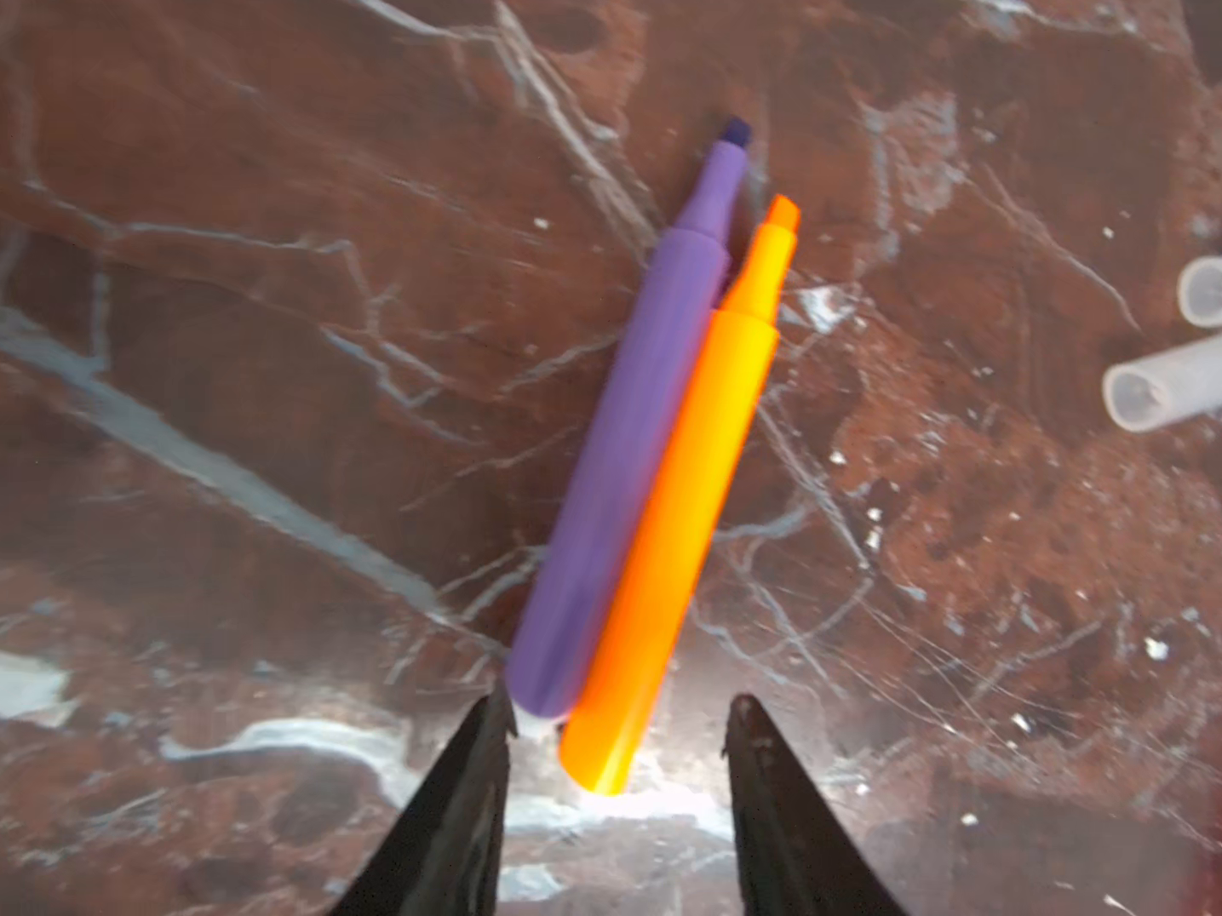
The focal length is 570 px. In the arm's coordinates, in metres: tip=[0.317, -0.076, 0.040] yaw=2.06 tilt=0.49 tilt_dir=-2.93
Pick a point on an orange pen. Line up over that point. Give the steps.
Orange pen: at (606, 726)
Going straight down, the gripper lands at: (598, 676)
Gap right in the image ≈ 0.002 m
Gap up in the image ≈ -0.009 m
Image right, in the arm's axes = (cos(yaw), sin(yaw)) = (cos(2.06), sin(2.06)) = (-0.470, 0.883)
Image up, in the arm's axes = (-sin(yaw), cos(yaw)) = (-0.883, -0.470)
Move = gap right × image right + gap up × image up = 0.002 × (-0.470, 0.883) + (-0.009) × (-0.883, -0.470) = (0.007, 0.006) m
Target = tip + move = (0.317, -0.076) + (0.007, 0.006) = (0.324, -0.070) m
Length of the move = √(0.007² + 0.006²) = 0.009 m
Lined up before moving (within 0.02 m)? 0.009 < 0.02, so yes
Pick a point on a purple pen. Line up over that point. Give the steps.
Purple pen: at (629, 432)
Going straight down, the gripper lands at: (598, 676)
Gap right in the image ≈ 0.006 m
Gap up in the image ≈ 0.045 m
Image right, in the arm's axes = (cos(yaw), sin(yaw)) = (cos(2.06), sin(2.06)) = (-0.470, 0.883)
Image up, in the arm's axes = (-sin(yaw), cos(yaw)) = (-0.883, -0.470)
Move = gap right × image right + gap up × image up = 0.006 × (-0.470, 0.883) + 0.045 × (-0.883, -0.470) = (-0.043, -0.016) m
Target = tip + move = (0.317, -0.076) + (-0.043, -0.016) = (0.274, -0.092) m
Length of the move = √((-0.043)² + (-0.016)²) = 0.046 m
Lined up before moving (within 0.02 m)? 0.046 ≥ 0.02, so no
